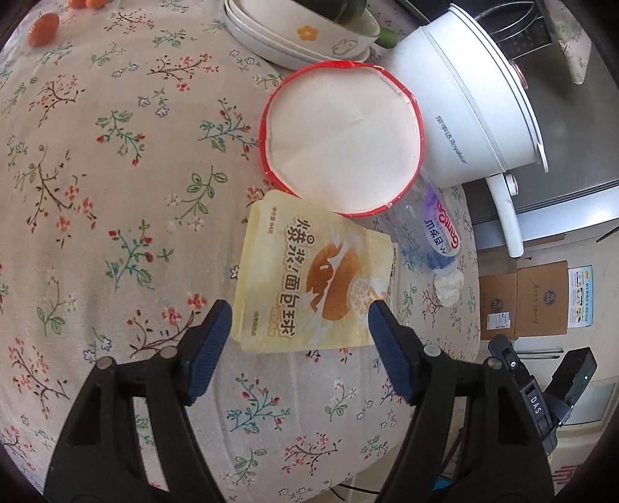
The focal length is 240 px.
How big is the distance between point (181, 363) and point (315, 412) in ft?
0.446

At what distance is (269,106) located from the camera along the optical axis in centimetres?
13.8

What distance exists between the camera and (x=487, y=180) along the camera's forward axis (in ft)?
0.907

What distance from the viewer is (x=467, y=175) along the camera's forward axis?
0.233 metres

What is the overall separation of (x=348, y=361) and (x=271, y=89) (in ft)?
0.797

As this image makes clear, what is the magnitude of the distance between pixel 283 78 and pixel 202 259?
17.9 cm

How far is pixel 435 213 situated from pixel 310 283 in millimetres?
120

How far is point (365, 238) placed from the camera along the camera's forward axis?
179mm

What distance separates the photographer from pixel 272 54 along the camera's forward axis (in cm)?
16.3

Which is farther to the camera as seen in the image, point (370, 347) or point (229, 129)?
point (370, 347)

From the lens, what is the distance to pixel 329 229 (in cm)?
15.3

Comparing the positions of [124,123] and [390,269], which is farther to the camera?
[390,269]

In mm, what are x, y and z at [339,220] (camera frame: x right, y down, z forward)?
(28, -16, 160)

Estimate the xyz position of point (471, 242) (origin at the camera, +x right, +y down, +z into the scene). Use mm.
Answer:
(324, -2, 362)

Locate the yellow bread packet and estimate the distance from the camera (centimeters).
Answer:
(313, 279), 14.6 centimeters

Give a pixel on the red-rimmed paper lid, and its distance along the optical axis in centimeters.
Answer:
(342, 135), 15.2 centimeters

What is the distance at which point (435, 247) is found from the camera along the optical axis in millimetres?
188

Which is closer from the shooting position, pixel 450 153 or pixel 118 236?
pixel 118 236

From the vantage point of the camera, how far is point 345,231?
16.4 centimetres
